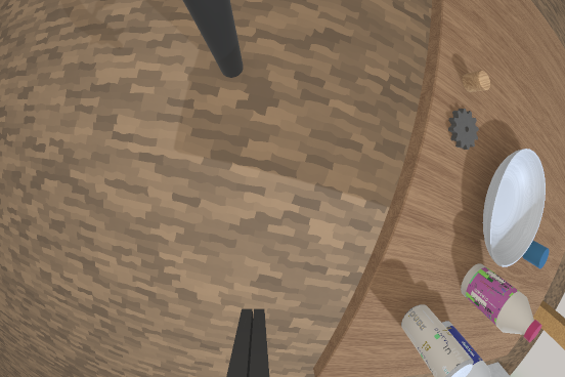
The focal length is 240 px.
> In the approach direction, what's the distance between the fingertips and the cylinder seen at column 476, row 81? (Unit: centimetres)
12.0cm.
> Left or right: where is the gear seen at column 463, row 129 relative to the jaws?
Right.
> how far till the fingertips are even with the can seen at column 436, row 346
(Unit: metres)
0.050m.
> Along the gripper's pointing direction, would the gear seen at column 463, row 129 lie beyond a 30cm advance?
No.
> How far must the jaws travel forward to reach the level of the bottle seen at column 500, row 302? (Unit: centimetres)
5.4cm.
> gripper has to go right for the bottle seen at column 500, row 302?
Yes.
